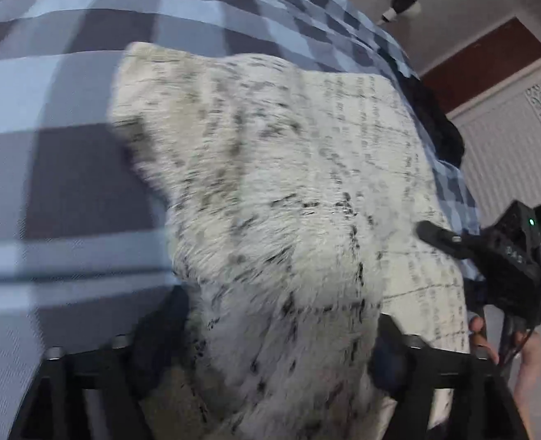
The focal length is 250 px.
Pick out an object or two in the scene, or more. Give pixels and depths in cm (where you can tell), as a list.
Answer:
- cream tweed garment (284,182)
- dark garment (432,116): 54.1 cm

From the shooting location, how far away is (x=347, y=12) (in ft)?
1.82

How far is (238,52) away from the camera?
214 mm

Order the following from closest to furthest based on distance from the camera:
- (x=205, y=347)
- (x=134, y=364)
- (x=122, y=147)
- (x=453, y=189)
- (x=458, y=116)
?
1. (x=134, y=364)
2. (x=205, y=347)
3. (x=122, y=147)
4. (x=453, y=189)
5. (x=458, y=116)

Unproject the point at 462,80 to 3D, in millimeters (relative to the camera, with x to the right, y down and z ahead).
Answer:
(1889, -1364, 1677)

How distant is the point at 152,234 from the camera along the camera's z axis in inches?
4.49

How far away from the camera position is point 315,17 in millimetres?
401

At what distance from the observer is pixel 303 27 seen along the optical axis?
338 mm

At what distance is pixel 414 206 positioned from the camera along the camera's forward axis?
177 millimetres

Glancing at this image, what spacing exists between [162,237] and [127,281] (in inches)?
1.10

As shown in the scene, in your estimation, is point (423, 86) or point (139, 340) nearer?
point (139, 340)

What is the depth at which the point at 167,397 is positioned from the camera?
8.5cm

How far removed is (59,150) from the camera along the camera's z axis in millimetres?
94

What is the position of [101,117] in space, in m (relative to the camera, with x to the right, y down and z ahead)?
(-0.097, -0.059, 0.114)

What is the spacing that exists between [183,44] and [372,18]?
223.1cm

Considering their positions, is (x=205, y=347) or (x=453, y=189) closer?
(x=205, y=347)

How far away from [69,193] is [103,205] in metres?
0.02

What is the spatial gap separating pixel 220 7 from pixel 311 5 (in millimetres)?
348
